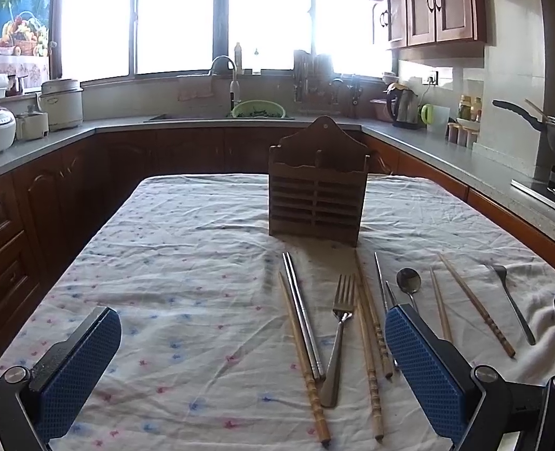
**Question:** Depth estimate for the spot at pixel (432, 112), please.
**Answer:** Around 140.5 centimetres.

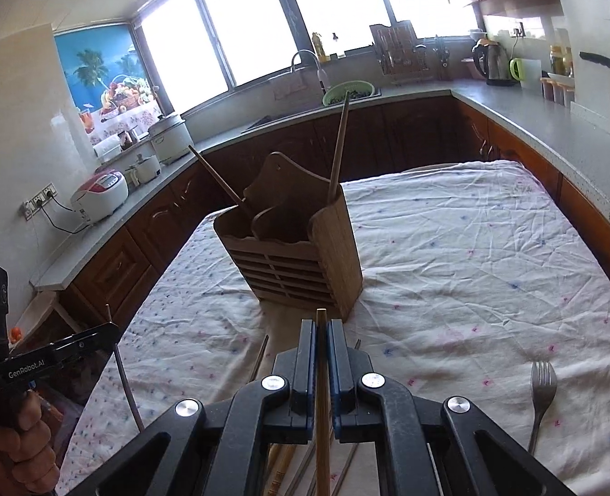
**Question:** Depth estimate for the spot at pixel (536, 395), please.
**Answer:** Around 15.4 centimetres.

